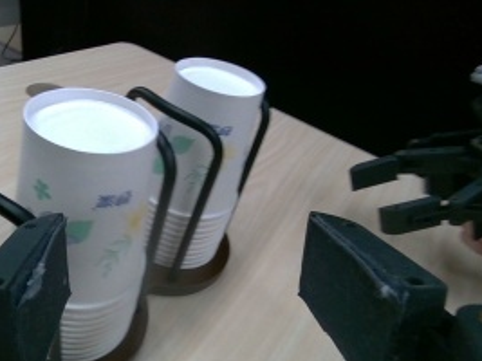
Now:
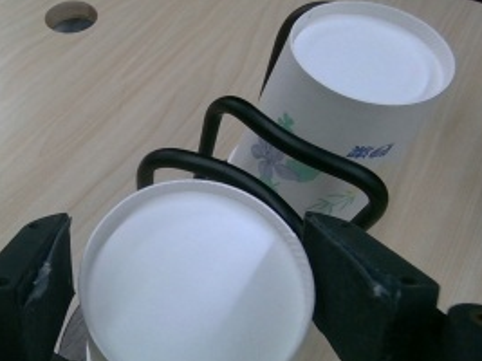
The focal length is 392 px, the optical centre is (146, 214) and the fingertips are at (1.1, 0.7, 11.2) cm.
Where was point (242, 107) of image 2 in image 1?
[148, 93]
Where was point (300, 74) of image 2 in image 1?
[182, 80]
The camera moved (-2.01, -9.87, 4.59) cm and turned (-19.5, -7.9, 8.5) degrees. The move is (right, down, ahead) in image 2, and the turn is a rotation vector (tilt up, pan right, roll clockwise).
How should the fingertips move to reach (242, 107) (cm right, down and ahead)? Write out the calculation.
Same point in image 1: (148, 93)
Lens distortion: small
With the camera's turn undone = (148, 93) rotated by (19.5, 7.9, -8.5) degrees = (175, -82)
Disparity in y = -82 - 107 = -189 px
Pixels from centre = -82 - 214 = -296 px
Depth = (focal length * move down - pixels from centre * move ahead) / disparity = (392 * (-9.87) - (-296) * 4.59) / (-189) = (-3869.04 - (-1358.64)) / (-189) = -2510.4 / (-189) = 13.3 cm
Right of the camera = (x - centre x) * depth / focal length = (242 - 146) * 13.3 / 392 = 3.3 cm
Down from the camera = (y - centre y) * depth / focal length = (107 - 214) * 13.3 / 392 = -3.6 cm
From the fingertips = (right, down, depth) - fingertips = (3.3, -3.6, 13.3) - (1.1, 0.7, 11.2) = (2.2, -4.3, 2.1) cm
Between the fingers? no
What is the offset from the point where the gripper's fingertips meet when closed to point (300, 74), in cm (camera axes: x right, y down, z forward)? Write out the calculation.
Same point in image 1: (182, 80)
Lens distortion: small
With the camera's turn undone = (182, 80) rotated by (19.5, 7.9, -8.5) degrees = (215, -111)
Disparity in y = -111 - 74 = -185 px
Pixels from centre = -111 - 214 = -325 px
Depth = (focal length * move down - pixels from centre * move ahead) / disparity = (392 * (-9.87) - (-325) * 4.59) / (-185) = (-3869.04 - (-1491.75)) / (-185) = -2377.29 / (-185) = 12.9 cm
Right of the camera = (x - centre x) * depth / focal length = (300 - 146) * 12.9 / 392 = 5.1 cm
Down from the camera = (y - centre y) * depth / focal length = (74 - 214) * 12.9 / 392 = -4.6 cm
From the fingertips = (right, down, depth) - fingertips = (5.1, -4.6, 12.9) - (1.1, 0.7, 11.2) = (4.0, -5.3, 1.7) cm
Between the fingers? no
